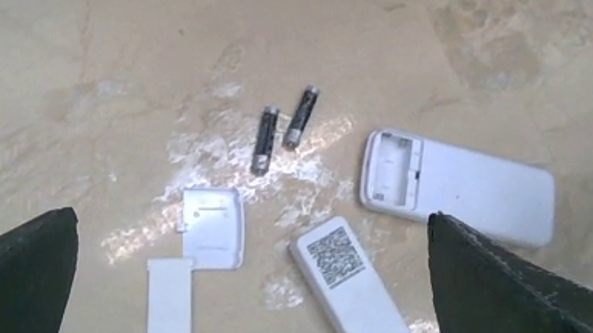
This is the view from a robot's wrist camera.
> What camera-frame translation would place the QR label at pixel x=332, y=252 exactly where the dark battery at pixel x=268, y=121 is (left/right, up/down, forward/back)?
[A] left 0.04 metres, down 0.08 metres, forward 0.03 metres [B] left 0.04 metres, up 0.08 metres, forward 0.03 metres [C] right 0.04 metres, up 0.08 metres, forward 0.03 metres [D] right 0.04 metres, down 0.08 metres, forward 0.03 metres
[B]
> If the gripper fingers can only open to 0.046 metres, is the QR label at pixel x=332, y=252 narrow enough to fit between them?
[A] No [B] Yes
[B]
